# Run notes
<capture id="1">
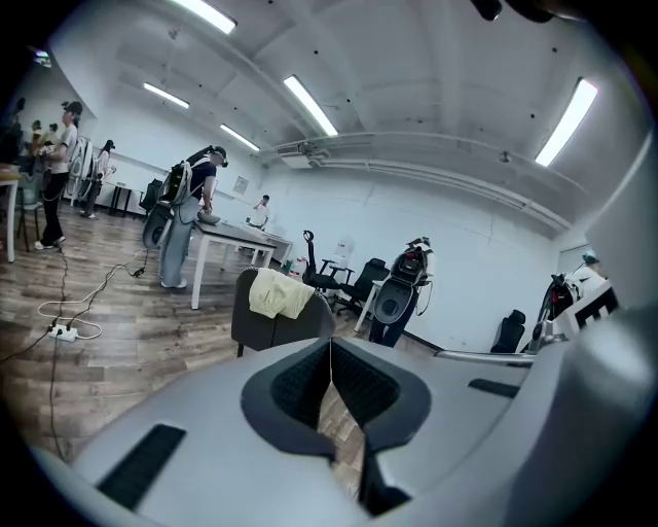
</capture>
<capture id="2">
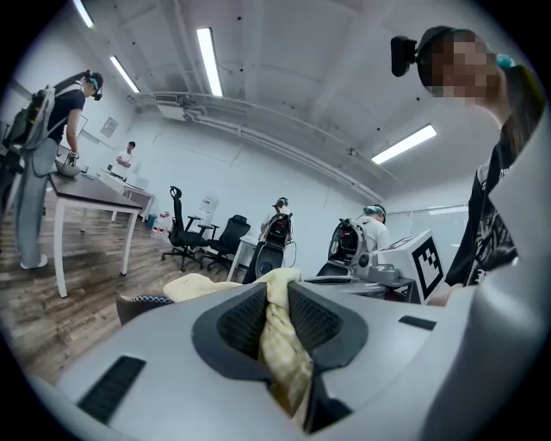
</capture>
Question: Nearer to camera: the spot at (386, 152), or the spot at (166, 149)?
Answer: The spot at (386, 152)

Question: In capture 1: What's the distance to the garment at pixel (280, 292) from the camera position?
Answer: 44 centimetres

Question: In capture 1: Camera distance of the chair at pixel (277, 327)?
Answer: 51 centimetres

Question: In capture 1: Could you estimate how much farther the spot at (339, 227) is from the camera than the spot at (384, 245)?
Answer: 50 centimetres

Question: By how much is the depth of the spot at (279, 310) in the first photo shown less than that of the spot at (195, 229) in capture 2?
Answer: 188 centimetres

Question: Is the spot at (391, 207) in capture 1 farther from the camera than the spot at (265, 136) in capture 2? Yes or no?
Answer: Yes

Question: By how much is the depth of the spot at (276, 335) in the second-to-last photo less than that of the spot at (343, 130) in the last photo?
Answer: 189 centimetres

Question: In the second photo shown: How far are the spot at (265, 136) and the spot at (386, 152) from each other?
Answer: 222 centimetres

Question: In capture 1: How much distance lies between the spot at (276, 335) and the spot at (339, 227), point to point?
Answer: 295 centimetres

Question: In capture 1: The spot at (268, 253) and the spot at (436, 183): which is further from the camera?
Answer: The spot at (436, 183)

